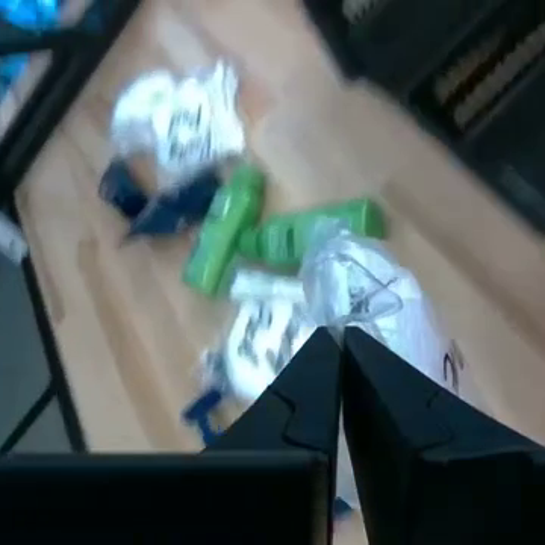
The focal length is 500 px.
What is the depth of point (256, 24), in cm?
42.4
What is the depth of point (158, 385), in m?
0.384
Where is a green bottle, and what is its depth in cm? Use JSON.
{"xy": [236, 203], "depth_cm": 34.5}
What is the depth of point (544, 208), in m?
0.249
